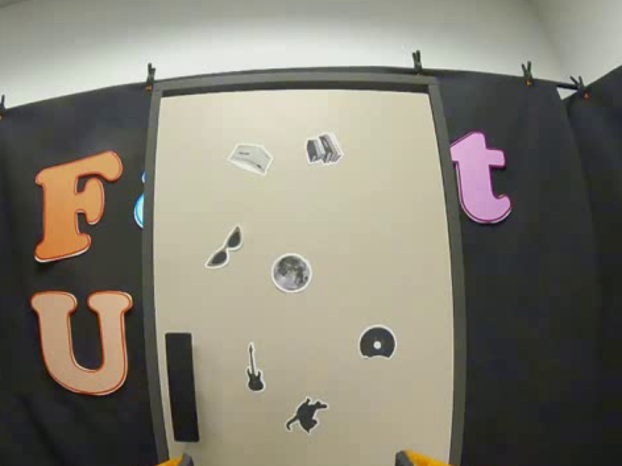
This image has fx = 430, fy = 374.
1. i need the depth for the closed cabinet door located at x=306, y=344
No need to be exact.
0.46 m.
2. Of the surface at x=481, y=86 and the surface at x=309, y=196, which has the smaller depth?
The surface at x=309, y=196.
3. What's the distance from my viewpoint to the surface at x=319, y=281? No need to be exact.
0.48 m.
